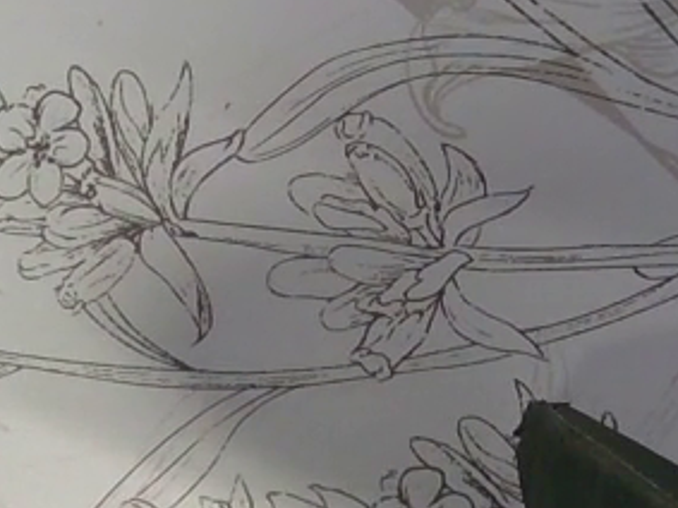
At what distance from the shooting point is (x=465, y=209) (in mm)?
165

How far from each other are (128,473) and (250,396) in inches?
1.14

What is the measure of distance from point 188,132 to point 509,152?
0.06 meters

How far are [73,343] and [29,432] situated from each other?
20mm

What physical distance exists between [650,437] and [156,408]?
0.09m

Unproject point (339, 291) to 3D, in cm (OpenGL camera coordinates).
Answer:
(0.0, -0.7, -16.9)

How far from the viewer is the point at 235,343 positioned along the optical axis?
17.2 cm

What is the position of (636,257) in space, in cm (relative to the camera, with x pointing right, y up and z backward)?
(4.9, -0.1, -16.0)

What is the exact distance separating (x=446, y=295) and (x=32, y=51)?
0.300 ft

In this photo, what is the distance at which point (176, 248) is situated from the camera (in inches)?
6.86

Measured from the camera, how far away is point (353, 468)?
16.9 centimetres

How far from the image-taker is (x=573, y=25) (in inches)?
6.38

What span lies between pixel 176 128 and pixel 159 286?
0.097ft

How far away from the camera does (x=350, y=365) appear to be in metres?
0.17

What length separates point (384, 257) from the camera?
0.550 ft

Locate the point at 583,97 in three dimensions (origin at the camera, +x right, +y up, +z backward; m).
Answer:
(0.040, 0.026, -0.162)

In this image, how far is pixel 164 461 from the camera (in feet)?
0.57

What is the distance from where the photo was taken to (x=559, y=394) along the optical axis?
0.533 feet
